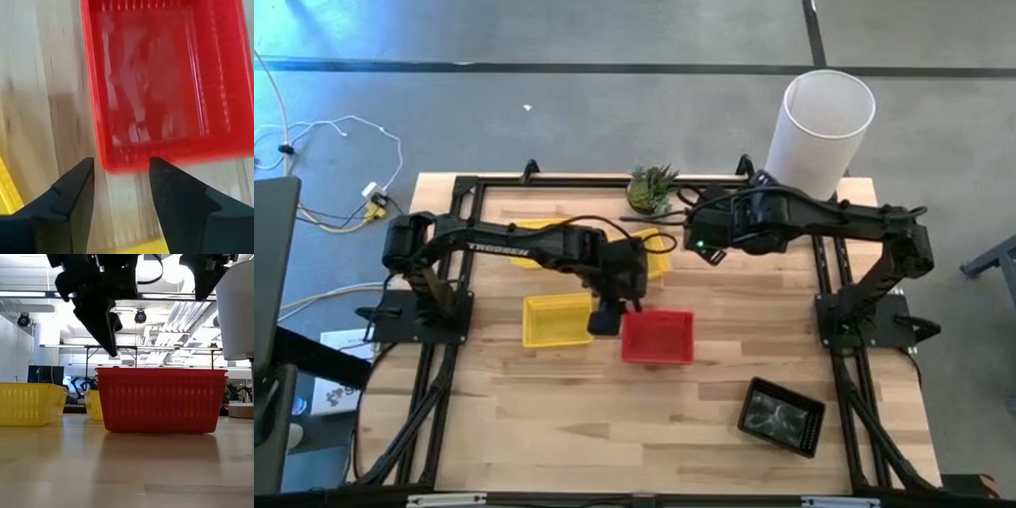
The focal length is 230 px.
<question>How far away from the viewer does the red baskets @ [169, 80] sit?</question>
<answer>23.4 cm.</answer>
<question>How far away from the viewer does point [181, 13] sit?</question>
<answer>24.1 cm.</answer>
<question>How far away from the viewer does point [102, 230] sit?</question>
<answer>21.6 cm.</answer>
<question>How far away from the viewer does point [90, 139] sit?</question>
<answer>22.0 cm.</answer>
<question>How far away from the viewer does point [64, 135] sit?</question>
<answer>21.6 cm.</answer>
